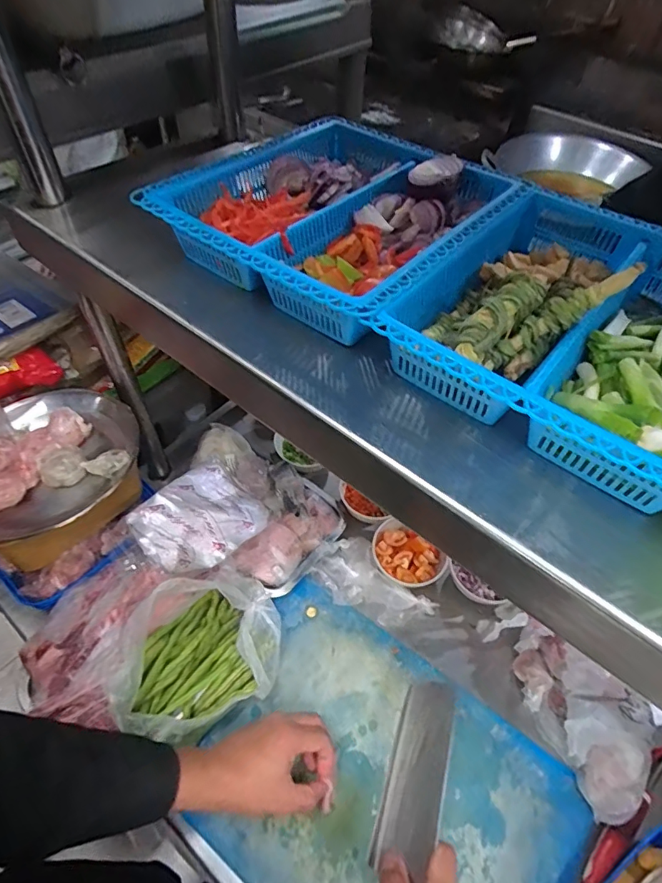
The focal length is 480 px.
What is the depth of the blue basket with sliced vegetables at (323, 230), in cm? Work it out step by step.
Opposite edges: (133, 201), (515, 187)
Actual size ≈ 32.2 cm
Apparent size = √((515 - 133)² + (201 - 187)²) = 382 px
Depth = focal length · actual size / apparent size = 480 · 32.2 / 382 = 40.5 cm
